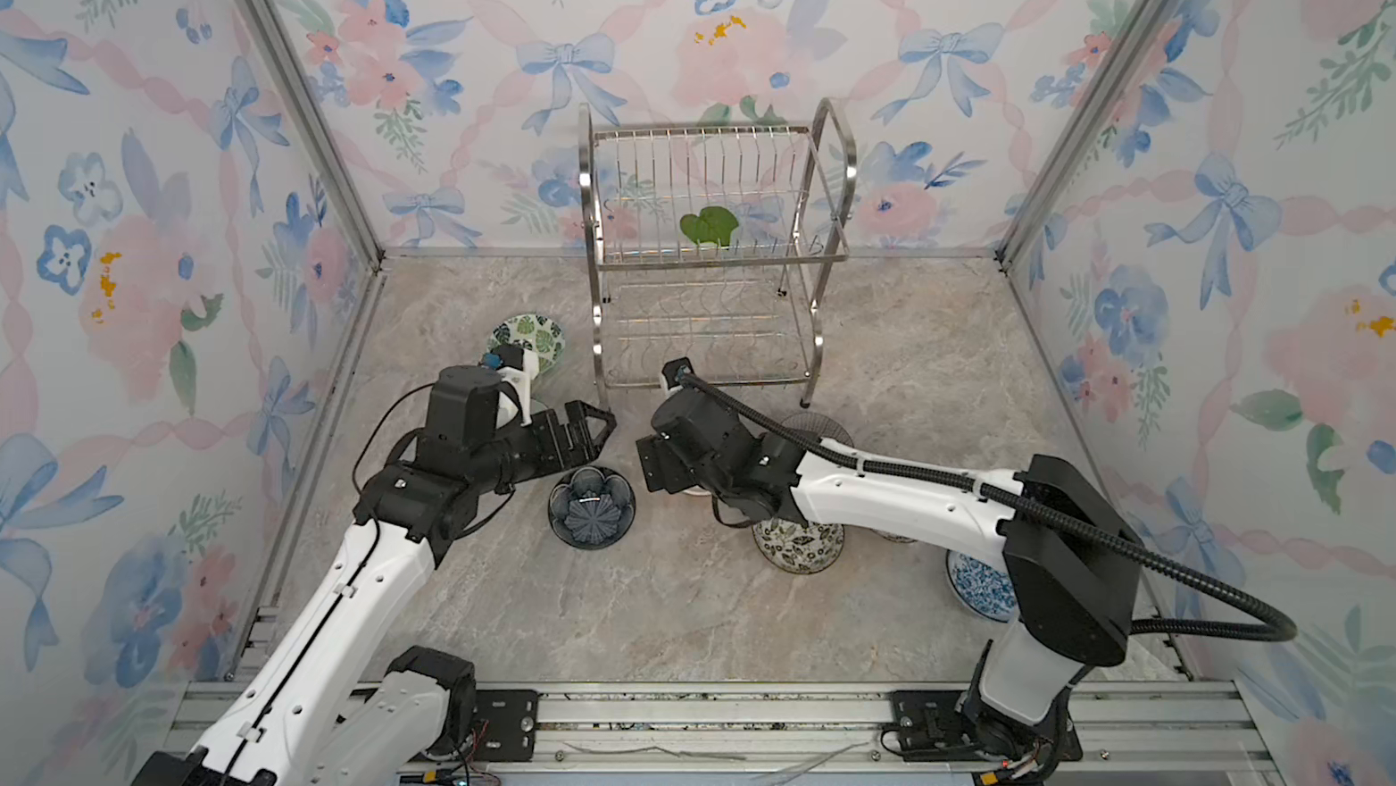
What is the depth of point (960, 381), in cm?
105.8
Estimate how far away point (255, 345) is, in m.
0.91
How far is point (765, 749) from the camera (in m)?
0.74
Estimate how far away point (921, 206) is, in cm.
119.9
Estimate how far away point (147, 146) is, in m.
0.70
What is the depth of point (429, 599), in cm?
84.4
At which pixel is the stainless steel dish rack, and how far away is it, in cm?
(705, 241), 85.7 cm
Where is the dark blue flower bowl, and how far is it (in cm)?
(591, 506), 90.8 cm
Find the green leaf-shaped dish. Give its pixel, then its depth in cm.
(712, 225), 88.1 cm
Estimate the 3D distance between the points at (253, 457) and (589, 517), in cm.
46.9
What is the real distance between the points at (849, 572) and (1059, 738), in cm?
26.7
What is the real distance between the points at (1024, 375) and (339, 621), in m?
1.02
